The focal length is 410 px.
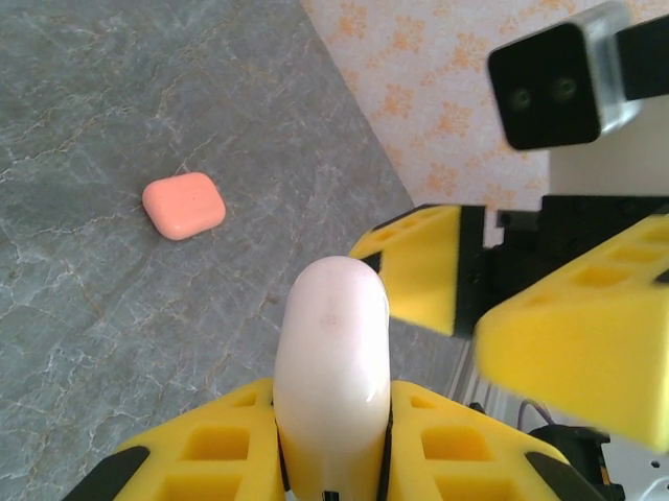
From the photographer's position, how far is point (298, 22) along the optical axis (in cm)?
56.5

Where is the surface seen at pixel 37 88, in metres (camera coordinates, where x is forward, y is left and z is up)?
(0.263, 0.189, 0.106)

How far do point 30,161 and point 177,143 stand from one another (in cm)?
11.0

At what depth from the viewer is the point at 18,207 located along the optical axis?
231 millimetres

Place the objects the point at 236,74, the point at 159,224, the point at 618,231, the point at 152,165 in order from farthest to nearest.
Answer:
the point at 236,74, the point at 152,165, the point at 159,224, the point at 618,231

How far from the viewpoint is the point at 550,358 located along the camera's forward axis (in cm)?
8.5

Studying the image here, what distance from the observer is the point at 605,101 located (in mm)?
137

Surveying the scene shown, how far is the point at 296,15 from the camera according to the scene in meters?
0.568

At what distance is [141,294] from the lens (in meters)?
0.266

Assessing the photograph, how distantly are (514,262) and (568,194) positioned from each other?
0.037m

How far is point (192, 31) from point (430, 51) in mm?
356

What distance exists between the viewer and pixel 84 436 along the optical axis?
0.215 meters

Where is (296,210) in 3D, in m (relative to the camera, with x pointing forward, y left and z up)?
(0.416, 0.033, 0.042)

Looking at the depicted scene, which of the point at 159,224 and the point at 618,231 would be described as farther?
the point at 159,224

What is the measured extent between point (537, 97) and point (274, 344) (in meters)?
0.256

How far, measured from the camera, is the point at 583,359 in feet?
0.273

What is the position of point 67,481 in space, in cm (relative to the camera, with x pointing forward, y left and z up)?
(20.4, 13.1, -11.5)

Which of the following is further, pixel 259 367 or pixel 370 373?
pixel 259 367

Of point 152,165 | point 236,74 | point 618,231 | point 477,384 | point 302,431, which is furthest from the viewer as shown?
point 477,384

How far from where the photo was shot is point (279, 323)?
0.346 meters

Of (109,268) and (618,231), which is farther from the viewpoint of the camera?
(109,268)

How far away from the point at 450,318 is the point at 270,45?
435 mm

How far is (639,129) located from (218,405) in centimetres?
15.9
